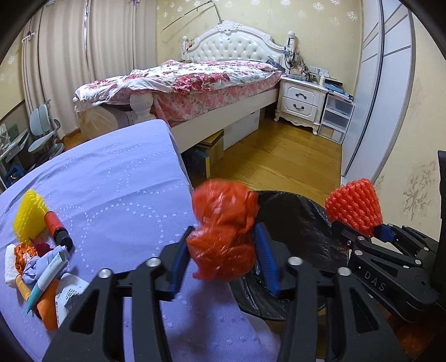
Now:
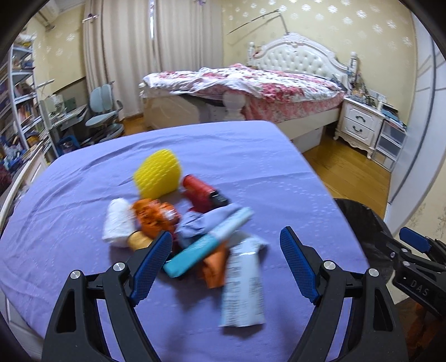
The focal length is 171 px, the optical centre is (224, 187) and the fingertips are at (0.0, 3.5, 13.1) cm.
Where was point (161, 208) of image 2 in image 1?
[25, 252]
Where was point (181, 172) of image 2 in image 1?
[44, 210]
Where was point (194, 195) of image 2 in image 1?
[50, 233]
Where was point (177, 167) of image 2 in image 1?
[38, 206]
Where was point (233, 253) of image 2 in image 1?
[55, 301]
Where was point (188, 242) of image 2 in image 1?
[30, 288]
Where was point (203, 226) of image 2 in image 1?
[35, 273]
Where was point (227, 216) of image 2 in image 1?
[52, 261]
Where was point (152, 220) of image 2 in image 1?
[19, 266]
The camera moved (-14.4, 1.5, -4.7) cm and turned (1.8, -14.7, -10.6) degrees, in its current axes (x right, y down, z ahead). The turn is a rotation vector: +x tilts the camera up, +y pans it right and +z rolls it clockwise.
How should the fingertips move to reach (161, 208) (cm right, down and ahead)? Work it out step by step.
Match in image 1: (25, 252)
Lens distortion: too large to triangulate
Estimated depth ~ 17.7 cm
Right of the camera ~ -6.8 cm
Down from the camera ~ 2.2 cm
Offset = (right, down, depth) - fingertips = (-6.8, 2.2, 17.7) - (0.0, 3.5, 13.1) = (-6.8, -1.3, 4.6) cm
Would the fingertips close on that exact spot? no
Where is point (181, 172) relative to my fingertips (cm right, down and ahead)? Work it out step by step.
Match in image 1: (44, 210)
Lens distortion: too large to triangulate
Estimated depth ~ 22.9 cm
Right of the camera = (x - centre x) * depth / focal length = (181 - 224) * 22.9 / 171 = -5.8 cm
Down from the camera = (y - centre y) * depth / focal length = (172 - 187) * 22.9 / 171 = -2.0 cm
Offset = (right, down, depth) - fingertips = (-5.8, -2.0, 22.9) - (0.0, 3.5, 13.1) = (-5.8, -5.5, 9.8) cm
Would the fingertips close on that exact spot? no
